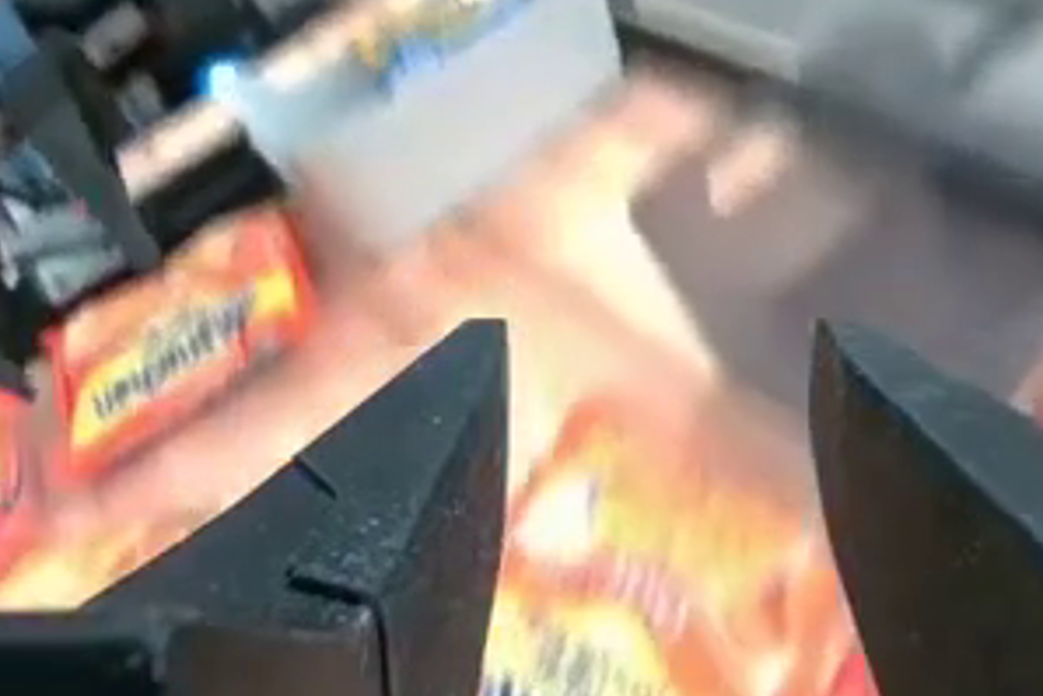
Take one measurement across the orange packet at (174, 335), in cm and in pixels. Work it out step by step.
True size ≈ 13.6 cm
Opposite edges: (57, 411), (298, 256)
Size in pixels = √((298 - 57)² + (411 - 256)²) = 287 px
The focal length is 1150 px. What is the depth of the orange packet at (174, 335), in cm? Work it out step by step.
Depth = focal length × true size / size in pixels = 1150 × 13.6 / 287 = 54.5 cm
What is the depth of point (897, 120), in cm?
43.8
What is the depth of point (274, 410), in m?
0.516
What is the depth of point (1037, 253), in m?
0.418
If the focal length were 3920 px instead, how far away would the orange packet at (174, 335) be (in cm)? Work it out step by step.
Depth = focal length × true size / size in pixels = 3920 × 13.6 / 287 = 185.8 cm
